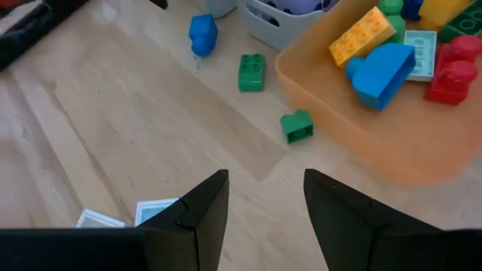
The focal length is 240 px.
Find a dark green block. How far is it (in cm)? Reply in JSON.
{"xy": [297, 123], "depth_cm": 25.8}
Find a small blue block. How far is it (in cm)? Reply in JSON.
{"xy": [412, 13], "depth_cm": 29.6}
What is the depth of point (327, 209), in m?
0.081
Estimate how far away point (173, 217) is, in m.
0.063
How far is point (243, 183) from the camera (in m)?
0.279
